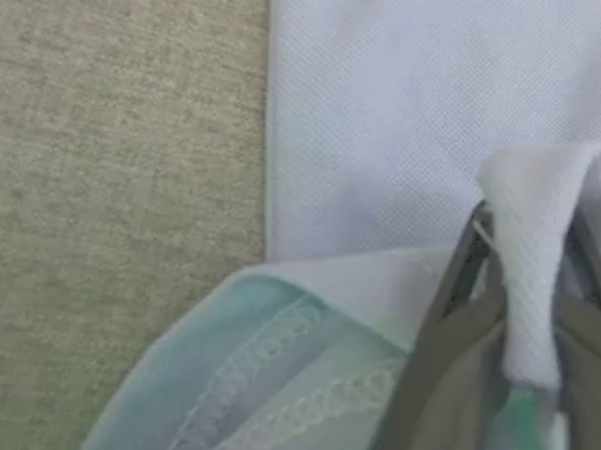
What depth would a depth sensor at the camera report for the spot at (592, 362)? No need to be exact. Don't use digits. sixty-eight millimetres
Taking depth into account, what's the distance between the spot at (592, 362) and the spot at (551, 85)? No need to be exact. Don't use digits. ninety-seven millimetres
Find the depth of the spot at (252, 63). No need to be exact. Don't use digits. one hundred thirty-five millimetres
